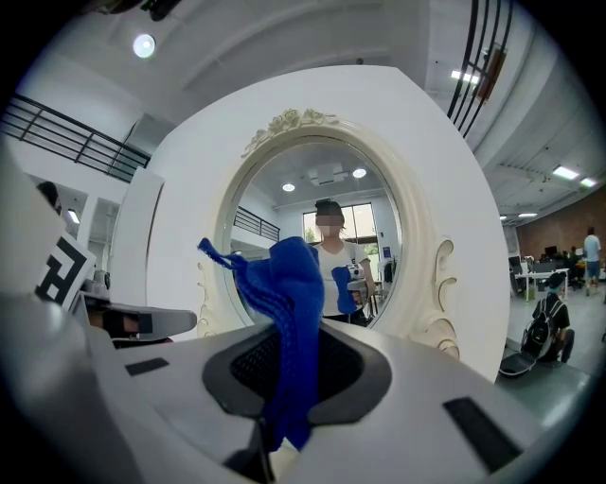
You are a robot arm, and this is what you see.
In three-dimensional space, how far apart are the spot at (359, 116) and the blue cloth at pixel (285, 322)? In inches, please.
About 18.4 in
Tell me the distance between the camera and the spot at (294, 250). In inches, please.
About 3.9 in
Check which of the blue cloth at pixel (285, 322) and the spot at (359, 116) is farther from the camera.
The spot at (359, 116)
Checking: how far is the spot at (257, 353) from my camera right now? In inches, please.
About 2.5 in
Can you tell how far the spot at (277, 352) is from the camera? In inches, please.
About 3.1 in
